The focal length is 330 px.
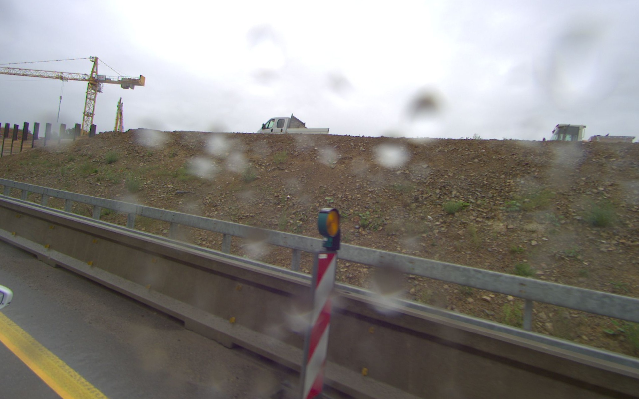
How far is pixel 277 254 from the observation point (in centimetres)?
804

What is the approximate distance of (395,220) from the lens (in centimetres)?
905

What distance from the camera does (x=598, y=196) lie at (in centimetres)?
868

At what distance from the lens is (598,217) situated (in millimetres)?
7580

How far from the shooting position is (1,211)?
6.93 metres

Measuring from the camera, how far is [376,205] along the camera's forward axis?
9.91m

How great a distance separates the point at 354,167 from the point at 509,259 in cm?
684

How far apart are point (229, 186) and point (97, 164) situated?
10277 millimetres

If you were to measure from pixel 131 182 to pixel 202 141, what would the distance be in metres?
6.81

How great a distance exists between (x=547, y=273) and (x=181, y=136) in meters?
20.3

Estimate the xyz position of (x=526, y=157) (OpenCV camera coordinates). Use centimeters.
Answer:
(687, -164, 1097)

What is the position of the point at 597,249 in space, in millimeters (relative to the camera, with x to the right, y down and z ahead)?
(5905, 836, 7012)

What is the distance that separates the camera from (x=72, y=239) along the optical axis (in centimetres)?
537

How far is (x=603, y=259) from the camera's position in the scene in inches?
264

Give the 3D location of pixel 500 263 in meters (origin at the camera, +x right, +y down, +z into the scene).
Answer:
(3.78, 1.11, 6.93)

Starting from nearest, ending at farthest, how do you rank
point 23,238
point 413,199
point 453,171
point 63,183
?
point 23,238 → point 413,199 → point 453,171 → point 63,183

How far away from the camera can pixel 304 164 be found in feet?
45.1

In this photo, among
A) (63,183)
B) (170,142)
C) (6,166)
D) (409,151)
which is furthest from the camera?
(6,166)

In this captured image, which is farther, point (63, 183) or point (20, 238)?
point (63, 183)

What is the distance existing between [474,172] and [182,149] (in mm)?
14934

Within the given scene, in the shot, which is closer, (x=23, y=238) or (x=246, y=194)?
(x=23, y=238)

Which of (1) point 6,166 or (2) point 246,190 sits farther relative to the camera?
(1) point 6,166

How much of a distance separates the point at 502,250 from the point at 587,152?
6329mm
